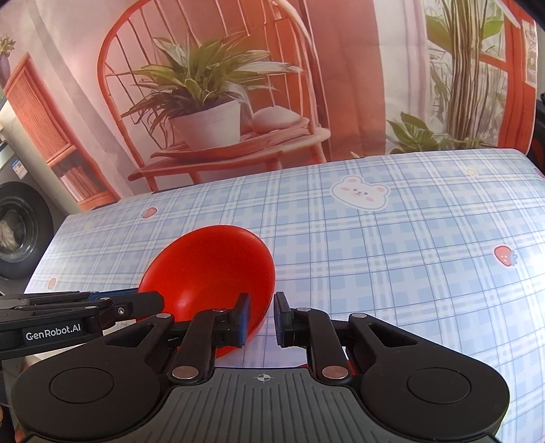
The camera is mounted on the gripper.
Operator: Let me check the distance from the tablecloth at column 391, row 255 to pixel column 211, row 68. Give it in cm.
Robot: 41.1
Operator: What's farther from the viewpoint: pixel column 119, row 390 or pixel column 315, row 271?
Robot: pixel column 315, row 271
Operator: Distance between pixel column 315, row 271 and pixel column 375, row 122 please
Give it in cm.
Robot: 38.4
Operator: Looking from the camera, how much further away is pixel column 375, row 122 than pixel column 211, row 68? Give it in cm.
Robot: 7.2
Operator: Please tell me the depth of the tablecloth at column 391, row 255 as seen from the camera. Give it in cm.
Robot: 22.6
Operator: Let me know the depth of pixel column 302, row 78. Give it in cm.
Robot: 39.1
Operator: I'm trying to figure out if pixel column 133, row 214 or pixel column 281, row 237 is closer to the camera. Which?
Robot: pixel column 281, row 237
